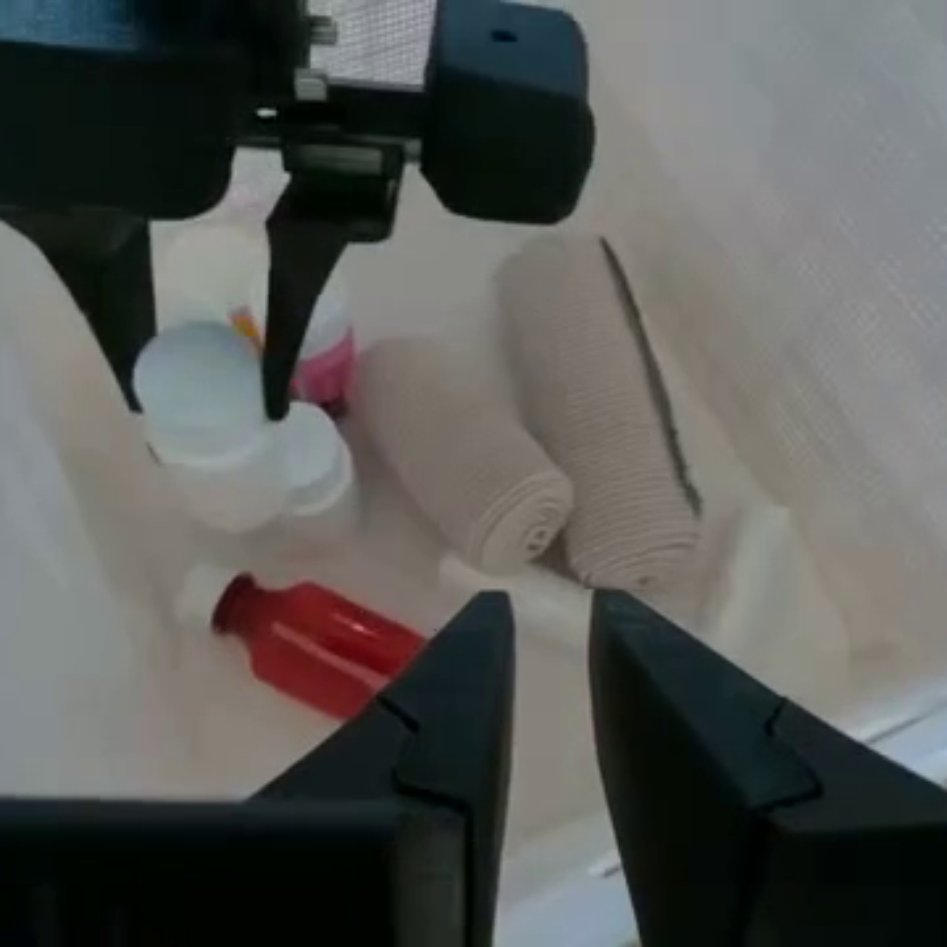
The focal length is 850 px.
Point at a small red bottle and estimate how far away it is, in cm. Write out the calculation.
Position in the image: (324, 640)
Edge pixels: (270, 684), (317, 584)
Size in the image = √((317 - 270)² + (684 - 584)²) = 110 px
Physical size ≈ 4.2 cm
Distance from the camera = focal length · physical size / size in the image = 850 · 4.2 / 110 = 32.5 cm
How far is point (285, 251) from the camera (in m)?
0.224
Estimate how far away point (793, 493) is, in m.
0.365
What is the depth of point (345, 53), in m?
0.394
